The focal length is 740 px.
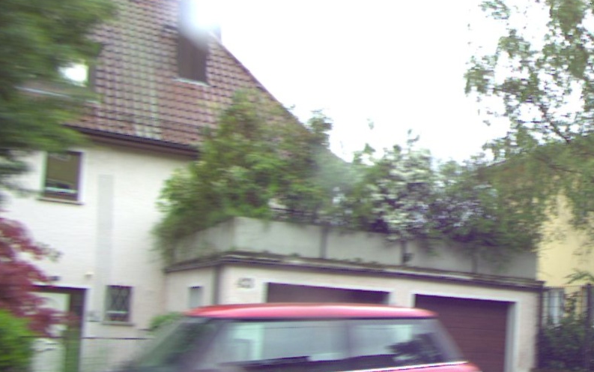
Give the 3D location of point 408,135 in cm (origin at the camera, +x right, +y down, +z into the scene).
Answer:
(216, -94, 1422)

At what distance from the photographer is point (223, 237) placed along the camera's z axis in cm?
1373

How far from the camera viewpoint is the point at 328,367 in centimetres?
493

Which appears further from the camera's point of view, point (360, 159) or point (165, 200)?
point (165, 200)

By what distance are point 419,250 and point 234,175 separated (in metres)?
3.81

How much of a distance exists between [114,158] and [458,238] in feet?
28.4

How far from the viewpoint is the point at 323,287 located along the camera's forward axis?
45.8ft

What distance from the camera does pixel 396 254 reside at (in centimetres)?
1425

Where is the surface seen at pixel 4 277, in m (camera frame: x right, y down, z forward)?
(-4.32, 1.36, 12.00)

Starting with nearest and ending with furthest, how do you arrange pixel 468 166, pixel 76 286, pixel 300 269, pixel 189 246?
pixel 300 269
pixel 468 166
pixel 189 246
pixel 76 286

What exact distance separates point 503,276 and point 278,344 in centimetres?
993

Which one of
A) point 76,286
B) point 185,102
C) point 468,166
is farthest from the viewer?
point 185,102

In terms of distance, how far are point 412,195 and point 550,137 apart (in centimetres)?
527

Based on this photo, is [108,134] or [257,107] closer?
[257,107]

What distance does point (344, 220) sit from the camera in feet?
45.3

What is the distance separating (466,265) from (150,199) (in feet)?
26.6

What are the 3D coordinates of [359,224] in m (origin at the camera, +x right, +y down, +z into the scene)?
(1.21, 0.70, 14.15)

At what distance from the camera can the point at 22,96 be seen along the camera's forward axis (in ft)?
24.2

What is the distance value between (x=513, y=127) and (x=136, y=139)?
8805 mm

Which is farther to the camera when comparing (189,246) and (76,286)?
(76,286)

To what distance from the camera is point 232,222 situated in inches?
523

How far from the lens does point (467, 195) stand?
47.6 feet

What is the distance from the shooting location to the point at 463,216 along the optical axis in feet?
47.3
